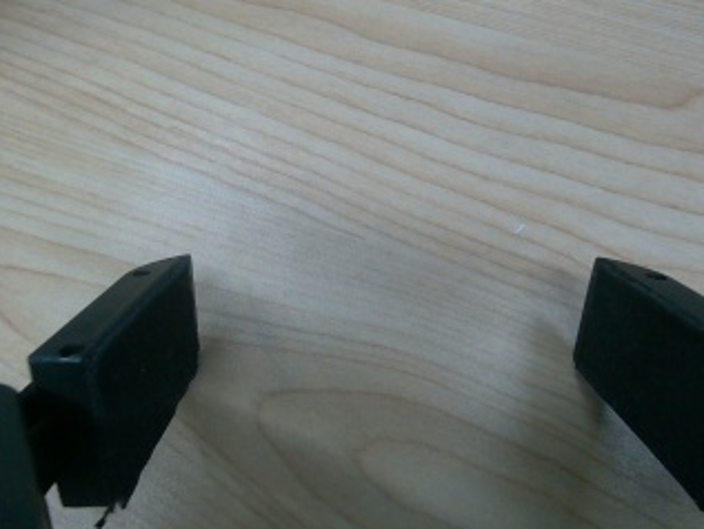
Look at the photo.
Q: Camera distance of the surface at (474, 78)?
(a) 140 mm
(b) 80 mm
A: (a) 140 mm
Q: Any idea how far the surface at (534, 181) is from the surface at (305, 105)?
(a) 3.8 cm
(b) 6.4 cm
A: (b) 6.4 cm
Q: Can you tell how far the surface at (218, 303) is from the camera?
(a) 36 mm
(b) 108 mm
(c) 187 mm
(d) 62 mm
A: (b) 108 mm
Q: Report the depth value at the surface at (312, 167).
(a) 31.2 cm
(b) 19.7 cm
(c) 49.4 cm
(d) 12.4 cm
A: (d) 12.4 cm
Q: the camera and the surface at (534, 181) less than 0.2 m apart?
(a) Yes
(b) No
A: (a) Yes
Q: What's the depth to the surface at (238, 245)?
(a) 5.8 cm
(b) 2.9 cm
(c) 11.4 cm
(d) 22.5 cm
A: (c) 11.4 cm
